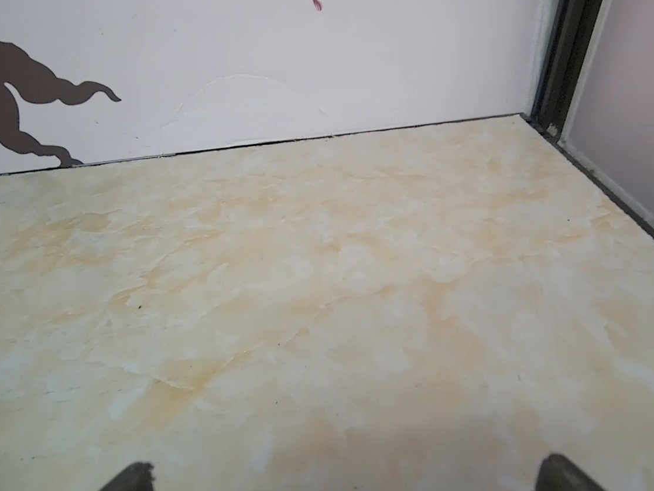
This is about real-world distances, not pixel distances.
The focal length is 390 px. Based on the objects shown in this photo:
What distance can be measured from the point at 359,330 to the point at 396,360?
2.9cm

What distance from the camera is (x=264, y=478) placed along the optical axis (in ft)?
0.595

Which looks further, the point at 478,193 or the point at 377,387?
the point at 478,193

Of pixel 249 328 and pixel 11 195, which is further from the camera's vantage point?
pixel 11 195

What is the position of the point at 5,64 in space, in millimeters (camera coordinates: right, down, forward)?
(-322, -170, 415)

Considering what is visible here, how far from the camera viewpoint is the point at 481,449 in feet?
0.591

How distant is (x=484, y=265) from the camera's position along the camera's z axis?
26.8 cm

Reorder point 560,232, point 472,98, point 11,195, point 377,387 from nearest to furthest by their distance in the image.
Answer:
point 377,387
point 560,232
point 11,195
point 472,98

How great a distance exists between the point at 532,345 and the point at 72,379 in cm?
26.4

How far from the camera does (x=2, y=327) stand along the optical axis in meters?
0.267

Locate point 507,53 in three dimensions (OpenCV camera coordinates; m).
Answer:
(0.208, -0.206, 0.446)

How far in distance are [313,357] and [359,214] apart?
0.132 metres

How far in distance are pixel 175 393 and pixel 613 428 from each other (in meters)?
0.223

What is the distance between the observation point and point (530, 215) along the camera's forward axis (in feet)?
0.989

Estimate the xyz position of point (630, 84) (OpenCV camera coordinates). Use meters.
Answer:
(0.287, -0.141, 0.360)

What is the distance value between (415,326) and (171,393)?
0.143m

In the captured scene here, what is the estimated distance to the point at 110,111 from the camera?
445 mm

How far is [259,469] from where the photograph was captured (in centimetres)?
18.4

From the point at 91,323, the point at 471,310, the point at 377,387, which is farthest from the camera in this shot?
the point at 91,323

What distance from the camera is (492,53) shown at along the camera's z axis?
445mm

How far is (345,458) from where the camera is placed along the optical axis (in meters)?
0.184

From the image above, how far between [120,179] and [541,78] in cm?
47.4

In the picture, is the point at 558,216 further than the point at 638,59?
No
